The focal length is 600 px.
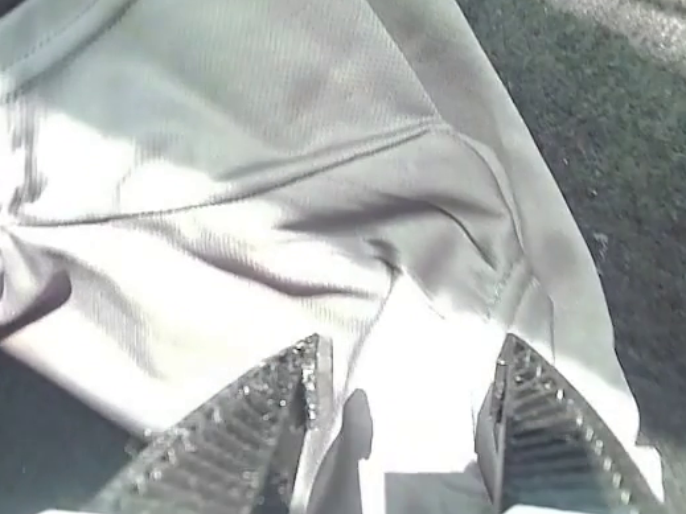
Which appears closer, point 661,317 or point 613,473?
point 613,473

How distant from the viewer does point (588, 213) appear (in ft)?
0.648

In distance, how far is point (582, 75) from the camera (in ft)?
0.627

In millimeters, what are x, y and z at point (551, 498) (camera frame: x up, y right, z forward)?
(-33, 28, 81)

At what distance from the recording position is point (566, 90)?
0.192 m

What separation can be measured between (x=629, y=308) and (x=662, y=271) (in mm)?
16

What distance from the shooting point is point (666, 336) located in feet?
0.662

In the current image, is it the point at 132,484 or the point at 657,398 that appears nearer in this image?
the point at 132,484

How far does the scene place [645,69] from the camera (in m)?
0.189

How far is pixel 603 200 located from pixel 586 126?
2.5 centimetres

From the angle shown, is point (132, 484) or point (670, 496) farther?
point (670, 496)

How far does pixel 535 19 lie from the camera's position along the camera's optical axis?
19.1cm

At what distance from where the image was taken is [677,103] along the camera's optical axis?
0.622ft

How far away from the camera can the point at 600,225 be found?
0.198 meters

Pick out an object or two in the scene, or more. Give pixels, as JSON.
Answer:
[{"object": "grey shirt", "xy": [262, 144]}]

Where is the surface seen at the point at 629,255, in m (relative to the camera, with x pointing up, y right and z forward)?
(0.000, 0.095, 0.199)

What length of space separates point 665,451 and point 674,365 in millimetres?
31
